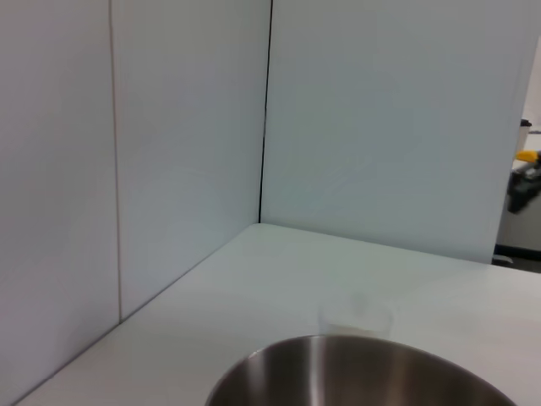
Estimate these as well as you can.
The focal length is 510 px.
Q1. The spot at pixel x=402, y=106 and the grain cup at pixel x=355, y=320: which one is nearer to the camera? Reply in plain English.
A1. It looks like the grain cup at pixel x=355, y=320 is nearer.

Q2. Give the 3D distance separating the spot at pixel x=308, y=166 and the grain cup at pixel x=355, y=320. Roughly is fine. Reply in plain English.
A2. approx 34 cm

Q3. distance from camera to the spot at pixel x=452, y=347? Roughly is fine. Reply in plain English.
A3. 58 cm from the camera.

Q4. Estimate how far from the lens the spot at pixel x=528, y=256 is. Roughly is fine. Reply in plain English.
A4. I'd estimate 275 cm.

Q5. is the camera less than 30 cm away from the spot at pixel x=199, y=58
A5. No

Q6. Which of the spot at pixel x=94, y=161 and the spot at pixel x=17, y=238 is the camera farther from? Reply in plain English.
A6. The spot at pixel x=94, y=161, it's more distant.

